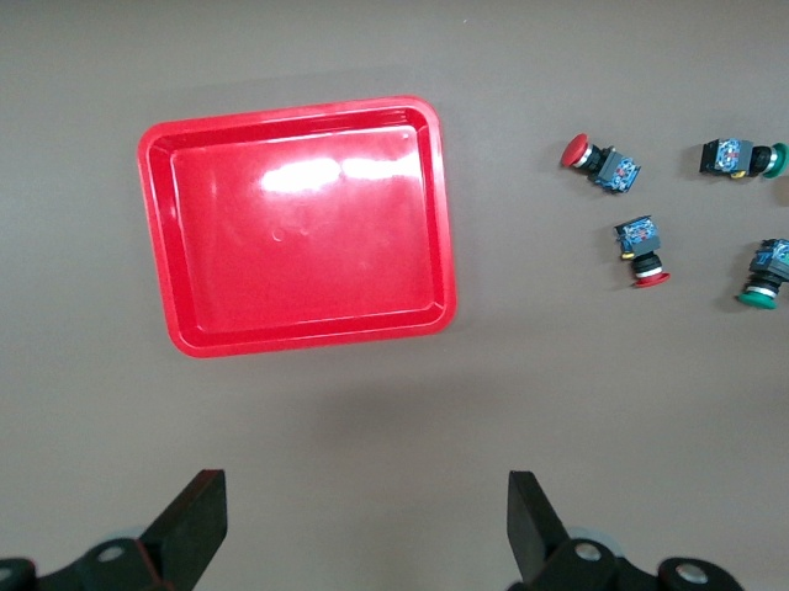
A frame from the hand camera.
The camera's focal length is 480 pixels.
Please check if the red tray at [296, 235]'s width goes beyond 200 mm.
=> yes
